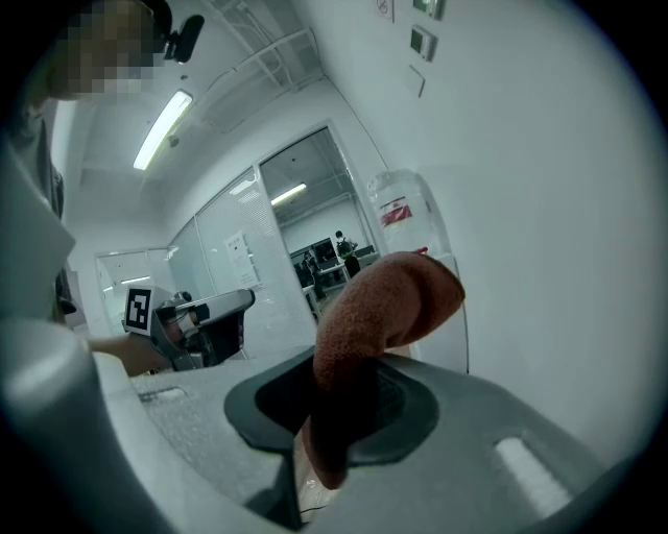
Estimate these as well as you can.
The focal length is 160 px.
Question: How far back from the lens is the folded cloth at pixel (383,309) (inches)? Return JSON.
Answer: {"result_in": 3.2}

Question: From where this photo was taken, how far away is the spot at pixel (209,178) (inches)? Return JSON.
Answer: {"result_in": 65.7}

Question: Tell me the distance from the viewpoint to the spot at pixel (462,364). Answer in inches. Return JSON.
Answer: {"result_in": 26.4}

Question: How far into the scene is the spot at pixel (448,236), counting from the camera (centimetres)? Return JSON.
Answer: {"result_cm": 61.1}

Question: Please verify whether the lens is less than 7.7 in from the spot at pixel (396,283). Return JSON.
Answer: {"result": true}

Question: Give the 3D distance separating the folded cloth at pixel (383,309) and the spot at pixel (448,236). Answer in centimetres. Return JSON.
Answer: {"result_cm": 73.3}

